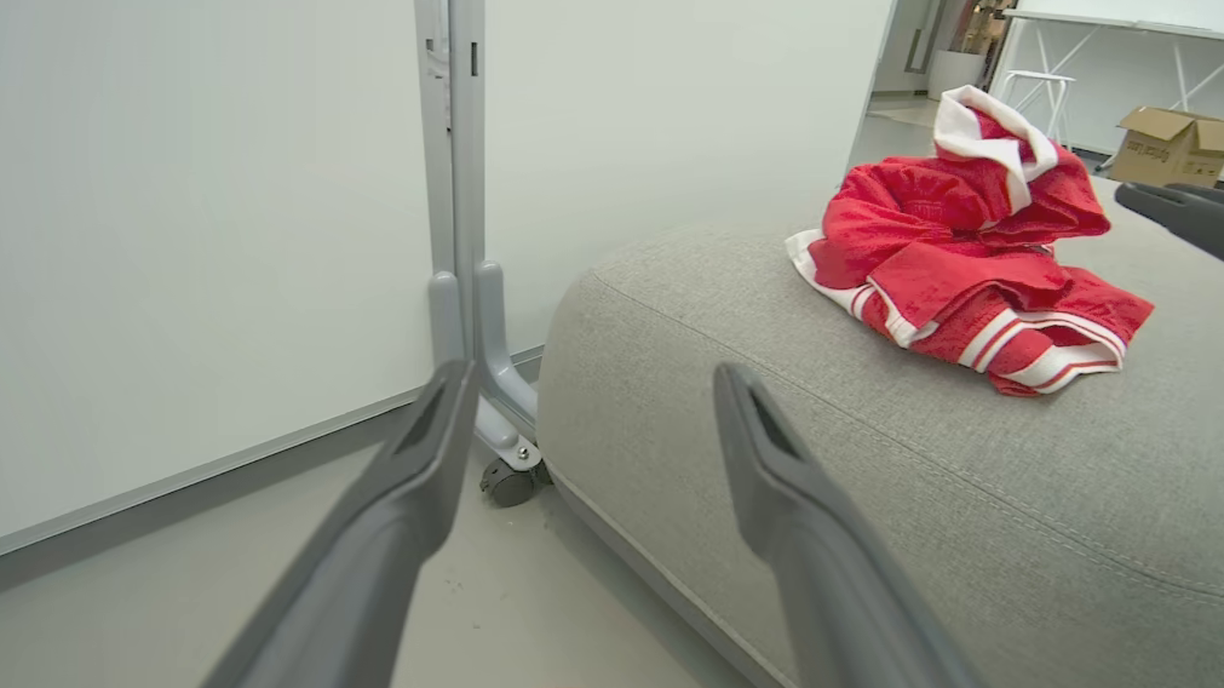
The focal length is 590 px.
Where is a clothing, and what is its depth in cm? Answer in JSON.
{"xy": [965, 258], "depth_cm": 37.7}
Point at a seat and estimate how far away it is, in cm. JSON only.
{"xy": [952, 475], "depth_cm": 34.5}
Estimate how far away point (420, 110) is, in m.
0.65
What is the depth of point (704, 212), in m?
1.06
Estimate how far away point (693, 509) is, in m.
0.47
